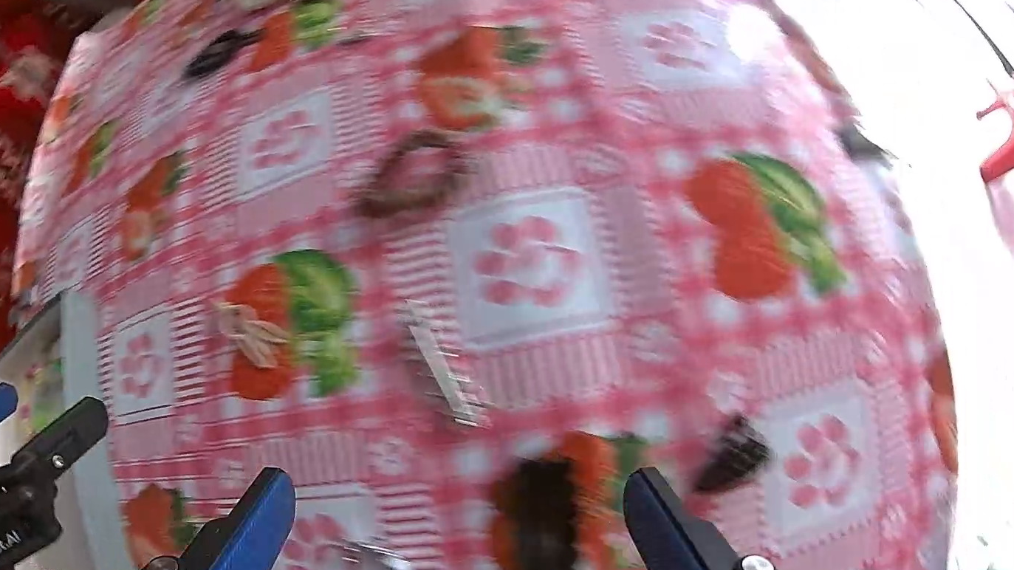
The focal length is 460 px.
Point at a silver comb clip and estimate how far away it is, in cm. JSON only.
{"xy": [430, 359], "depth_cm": 20.4}
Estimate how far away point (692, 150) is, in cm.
19.5
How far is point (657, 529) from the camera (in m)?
0.089
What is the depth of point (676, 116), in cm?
20.0
